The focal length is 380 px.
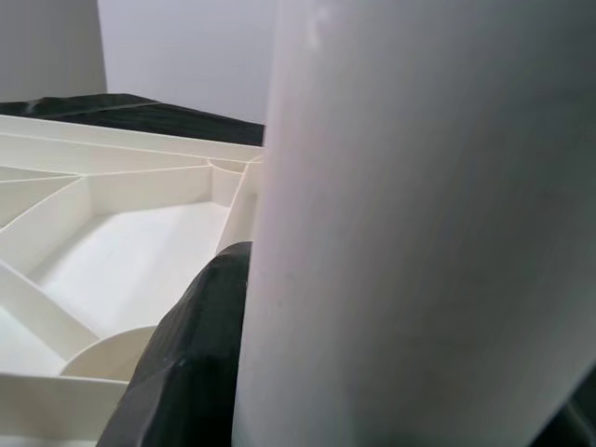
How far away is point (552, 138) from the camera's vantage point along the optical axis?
4.2 cm

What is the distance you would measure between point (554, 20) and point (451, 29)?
10 millimetres

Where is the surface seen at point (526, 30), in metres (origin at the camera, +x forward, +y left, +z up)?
(0.039, -0.024, 0.020)

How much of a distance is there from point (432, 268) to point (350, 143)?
0.020m

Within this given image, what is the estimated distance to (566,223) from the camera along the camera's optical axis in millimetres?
46

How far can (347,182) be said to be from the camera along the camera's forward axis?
4.7 cm

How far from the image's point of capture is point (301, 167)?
0.162ft

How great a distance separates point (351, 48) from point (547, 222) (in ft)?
0.104

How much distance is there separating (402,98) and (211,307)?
4.5 cm

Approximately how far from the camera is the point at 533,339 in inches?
2.09

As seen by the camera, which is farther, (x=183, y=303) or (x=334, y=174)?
(x=183, y=303)

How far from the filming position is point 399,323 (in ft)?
0.172

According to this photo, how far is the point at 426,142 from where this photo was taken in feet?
0.144

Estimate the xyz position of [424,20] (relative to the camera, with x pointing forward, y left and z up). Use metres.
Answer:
(0.040, -0.014, 0.021)

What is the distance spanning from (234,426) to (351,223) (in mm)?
38

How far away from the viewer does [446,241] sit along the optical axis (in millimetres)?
48

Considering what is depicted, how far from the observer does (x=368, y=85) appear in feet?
0.142

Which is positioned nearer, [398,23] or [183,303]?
[398,23]

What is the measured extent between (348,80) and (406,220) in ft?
0.060

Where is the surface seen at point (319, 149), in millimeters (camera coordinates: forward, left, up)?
(47, -3, 9)
